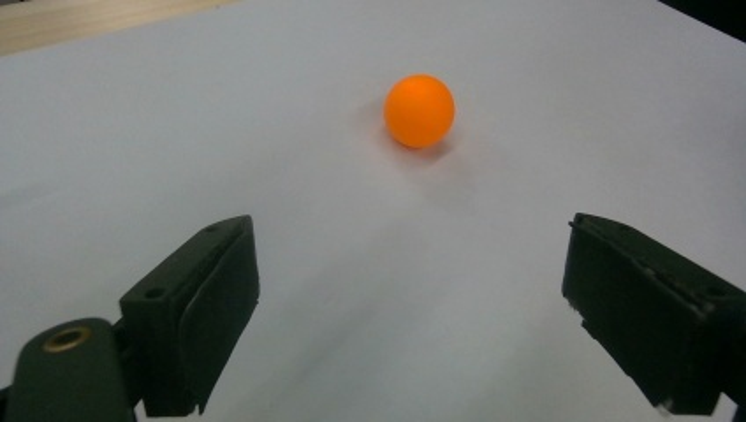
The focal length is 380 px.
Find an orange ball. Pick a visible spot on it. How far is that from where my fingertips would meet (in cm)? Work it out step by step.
Where the fingertips would meet: at (405, 236), depth ≈ 11.4 cm
Orange ball: at (421, 106), depth ≈ 20.2 cm
Ahead = object depth - fingertip depth = 20.2 - 11.4 = 8.8 cm
Right of the fingertips ≈ 1.6 cm
Down from the fingertips ≈ -6.3 cm
Total distance = sqrt(ahead^2 + right^2 + down^2) = sqrt(8.8^2 + 1.6^2 + (-6.3)^2) = 10.9 cm
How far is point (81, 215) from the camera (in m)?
0.174
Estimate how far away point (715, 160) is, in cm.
26.1
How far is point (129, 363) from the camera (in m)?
0.064
